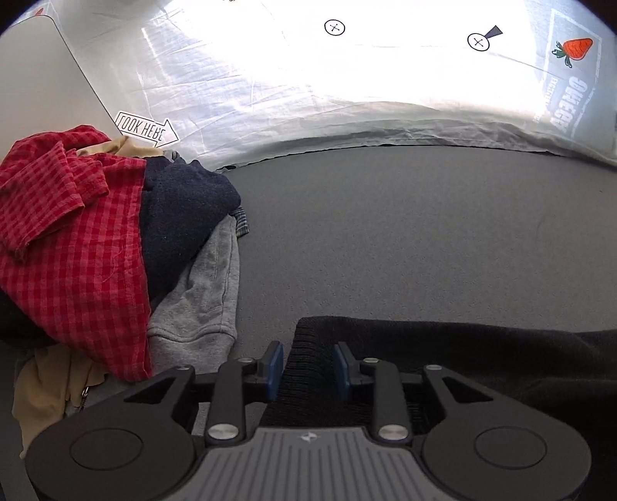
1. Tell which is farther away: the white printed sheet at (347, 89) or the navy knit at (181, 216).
The white printed sheet
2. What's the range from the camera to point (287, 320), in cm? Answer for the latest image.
About 21.2 cm
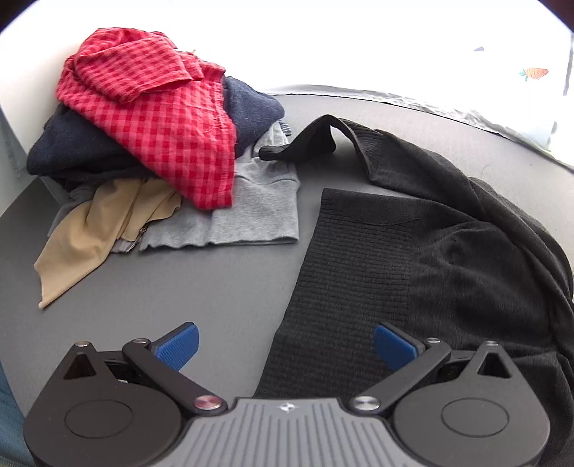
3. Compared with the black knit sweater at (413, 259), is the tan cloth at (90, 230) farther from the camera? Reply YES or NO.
YES
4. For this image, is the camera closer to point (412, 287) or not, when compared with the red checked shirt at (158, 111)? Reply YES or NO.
YES
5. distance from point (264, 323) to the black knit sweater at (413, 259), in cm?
About 13.3 cm
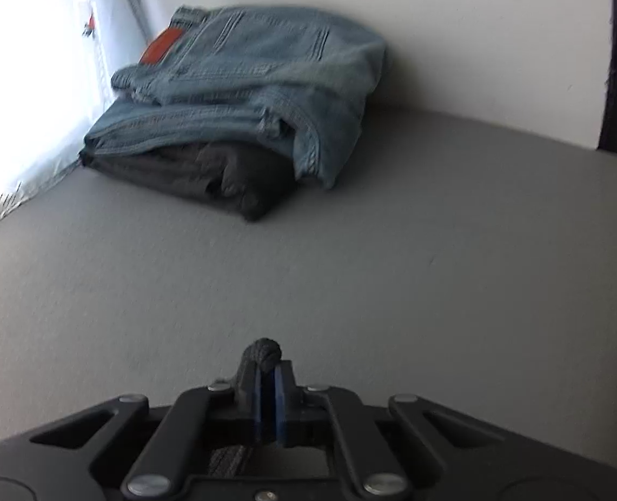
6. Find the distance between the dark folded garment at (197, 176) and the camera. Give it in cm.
About 37.7 cm
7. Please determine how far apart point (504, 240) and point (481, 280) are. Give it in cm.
About 4.8 cm
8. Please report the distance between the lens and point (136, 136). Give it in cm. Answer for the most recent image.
About 39.8 cm
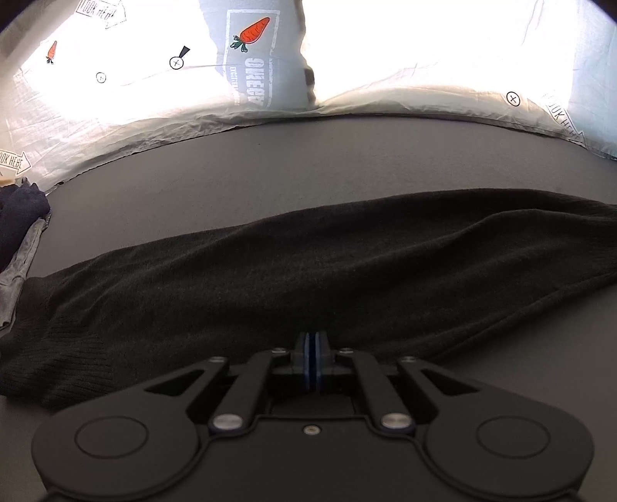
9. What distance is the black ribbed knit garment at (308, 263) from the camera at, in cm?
About 19.3 cm
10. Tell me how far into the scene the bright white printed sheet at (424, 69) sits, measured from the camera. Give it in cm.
About 33.7 cm
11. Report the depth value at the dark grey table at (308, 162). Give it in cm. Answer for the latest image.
About 31.5 cm
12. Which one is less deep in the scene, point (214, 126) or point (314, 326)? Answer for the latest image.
Point (314, 326)
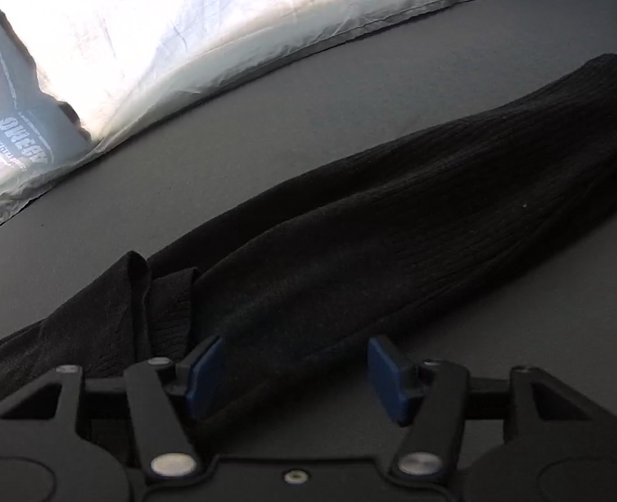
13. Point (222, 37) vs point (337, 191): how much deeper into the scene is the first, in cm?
About 17.3 cm
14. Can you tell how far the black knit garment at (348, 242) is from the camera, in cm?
About 20.3 cm
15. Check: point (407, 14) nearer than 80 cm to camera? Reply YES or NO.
YES
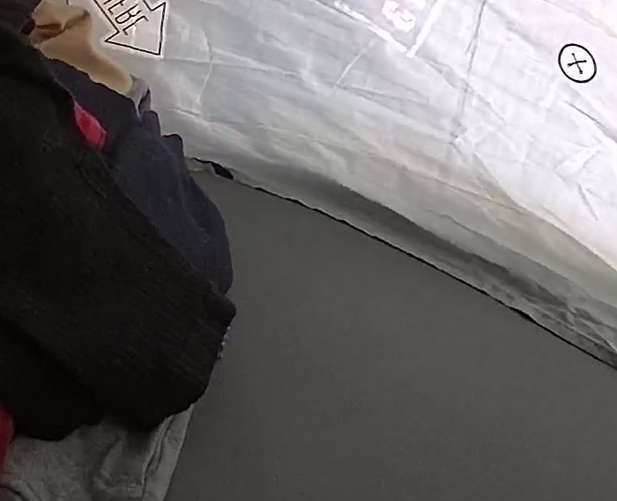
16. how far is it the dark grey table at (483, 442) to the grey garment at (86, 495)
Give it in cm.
About 21.4 cm
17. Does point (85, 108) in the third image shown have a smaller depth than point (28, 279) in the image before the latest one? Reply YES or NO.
NO
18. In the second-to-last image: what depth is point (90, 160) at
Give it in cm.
About 46.4 cm
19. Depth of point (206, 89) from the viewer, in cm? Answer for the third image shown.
About 36.0 cm
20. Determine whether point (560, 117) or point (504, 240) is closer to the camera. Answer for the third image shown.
Point (504, 240)
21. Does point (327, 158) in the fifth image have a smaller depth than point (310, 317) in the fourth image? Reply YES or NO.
NO
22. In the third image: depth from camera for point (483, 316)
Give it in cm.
About 24.3 cm
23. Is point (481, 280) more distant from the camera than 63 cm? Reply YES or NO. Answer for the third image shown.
NO
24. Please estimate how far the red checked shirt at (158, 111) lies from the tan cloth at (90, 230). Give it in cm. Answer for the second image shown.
About 16.8 cm
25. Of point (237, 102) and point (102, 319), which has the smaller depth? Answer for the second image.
Point (102, 319)
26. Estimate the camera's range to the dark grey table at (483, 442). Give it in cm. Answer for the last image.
About 34.6 cm
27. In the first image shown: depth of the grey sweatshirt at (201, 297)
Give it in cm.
About 24.4 cm
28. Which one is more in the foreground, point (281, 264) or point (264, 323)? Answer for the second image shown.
Point (264, 323)
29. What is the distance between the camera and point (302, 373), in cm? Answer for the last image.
About 37.3 cm
